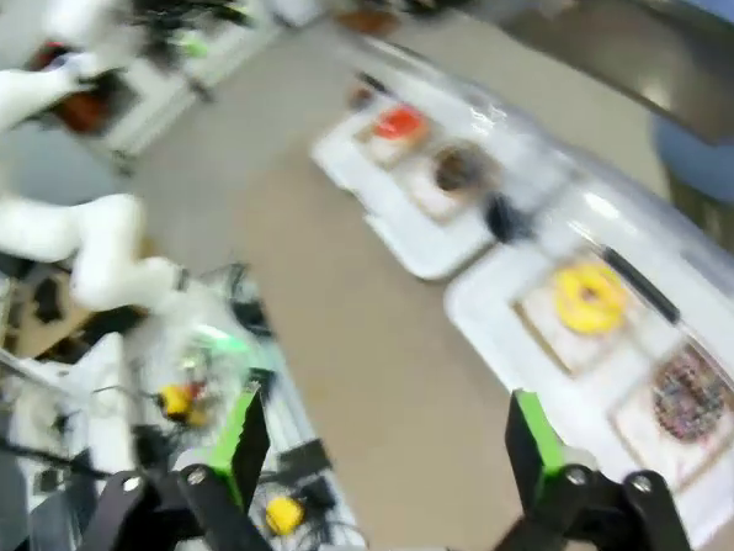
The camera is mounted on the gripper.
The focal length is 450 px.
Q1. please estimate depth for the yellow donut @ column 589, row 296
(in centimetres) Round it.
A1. around 52 centimetres

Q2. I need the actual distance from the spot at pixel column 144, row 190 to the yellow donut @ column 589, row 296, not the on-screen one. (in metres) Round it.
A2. around 3.53 metres

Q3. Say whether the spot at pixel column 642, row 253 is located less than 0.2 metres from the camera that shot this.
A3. no

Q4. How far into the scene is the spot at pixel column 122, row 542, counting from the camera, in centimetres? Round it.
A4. around 7 centimetres

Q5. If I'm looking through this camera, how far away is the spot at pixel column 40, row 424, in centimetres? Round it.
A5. around 98 centimetres

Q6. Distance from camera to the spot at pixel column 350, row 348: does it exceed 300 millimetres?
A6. yes

